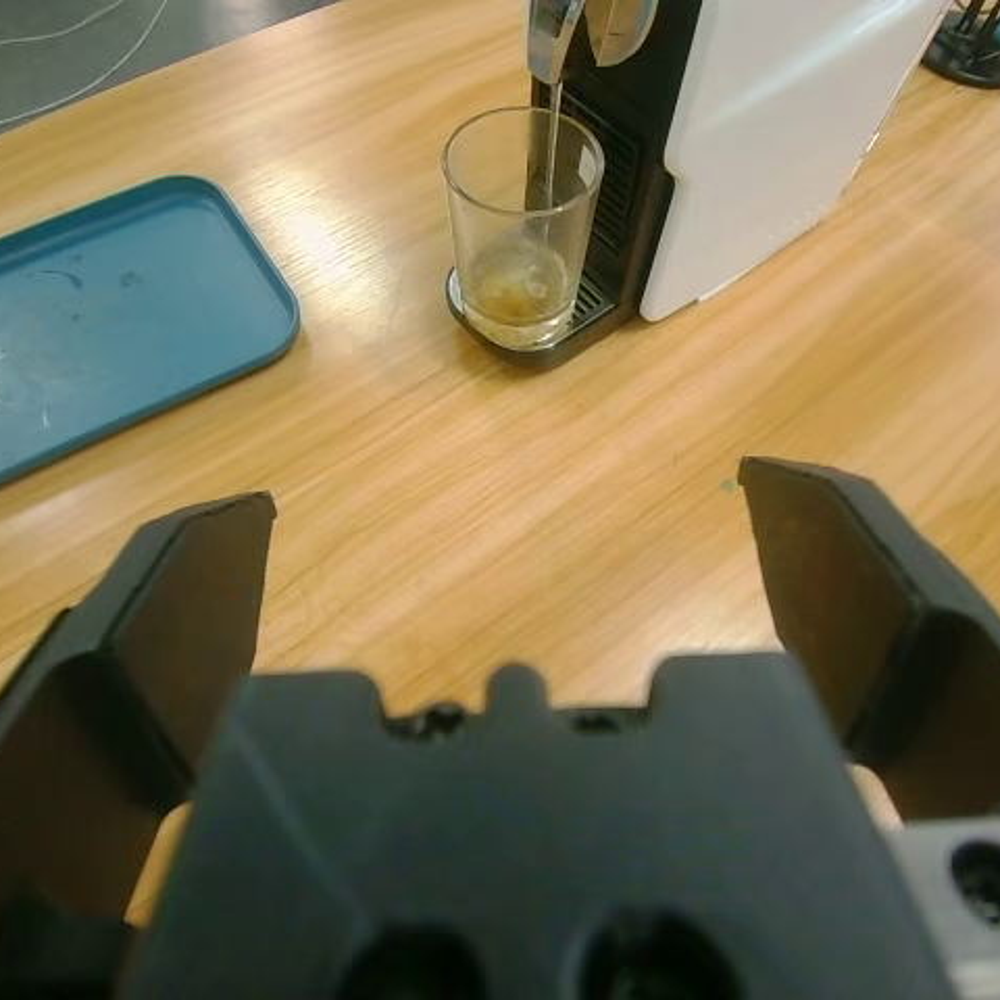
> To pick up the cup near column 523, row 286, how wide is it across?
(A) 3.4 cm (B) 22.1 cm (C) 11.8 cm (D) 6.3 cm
D
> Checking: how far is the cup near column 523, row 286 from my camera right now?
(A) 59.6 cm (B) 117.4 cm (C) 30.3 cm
C
